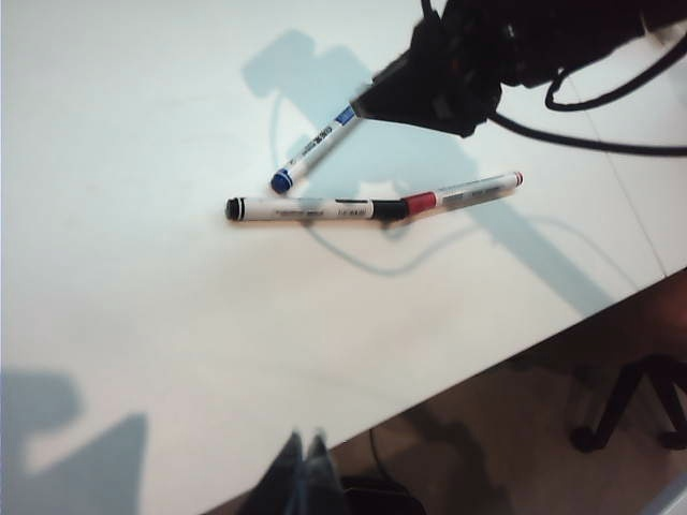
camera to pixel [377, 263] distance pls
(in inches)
15.3 in

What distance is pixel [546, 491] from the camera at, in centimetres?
133.8 cm

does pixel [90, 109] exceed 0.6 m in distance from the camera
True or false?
false

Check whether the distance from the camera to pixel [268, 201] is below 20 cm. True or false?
false

